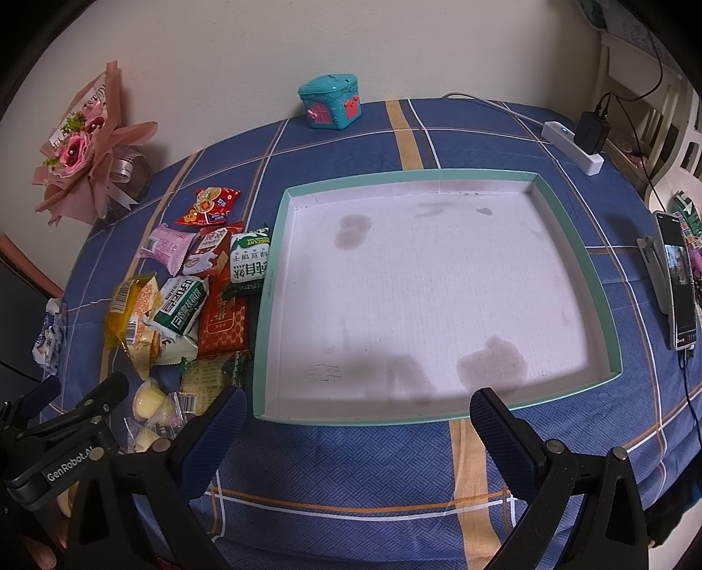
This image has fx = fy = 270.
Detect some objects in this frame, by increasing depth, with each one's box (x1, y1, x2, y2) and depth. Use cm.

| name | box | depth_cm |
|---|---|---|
| green snack packet | [179, 352, 247, 415] | 19.5 |
| yellow snack packet | [124, 277, 161, 381] | 20.6 |
| green snack packet | [145, 276, 208, 341] | 21.0 |
| white cardboard tray | [253, 169, 621, 424] | 22.2 |
| red snack packet | [197, 267, 248, 359] | 22.5 |
| green snack packet | [222, 228, 270, 300] | 23.8 |
| red snack packet | [182, 221, 244, 278] | 24.4 |
| pink snack packet | [137, 224, 197, 276] | 27.3 |
| red snack packet | [175, 187, 240, 226] | 28.4 |
| teal toy house | [298, 74, 361, 130] | 31.9 |

